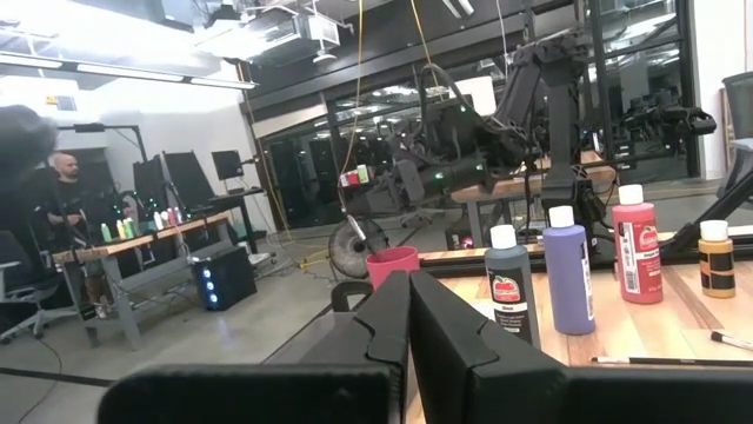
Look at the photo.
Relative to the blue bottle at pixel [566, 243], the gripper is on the left.
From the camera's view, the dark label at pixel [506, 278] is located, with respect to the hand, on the right.
